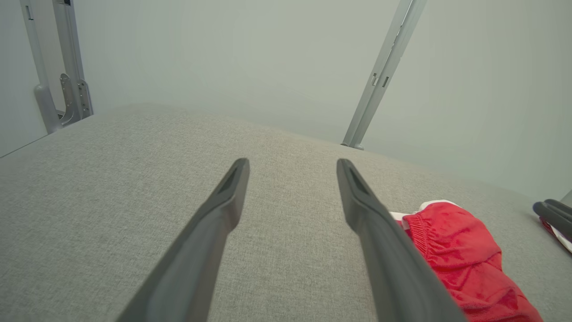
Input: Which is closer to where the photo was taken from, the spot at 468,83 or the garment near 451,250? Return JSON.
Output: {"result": "garment near 451,250"}
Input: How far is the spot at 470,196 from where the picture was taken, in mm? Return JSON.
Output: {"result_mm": 400}
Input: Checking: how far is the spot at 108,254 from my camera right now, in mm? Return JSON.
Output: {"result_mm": 173}
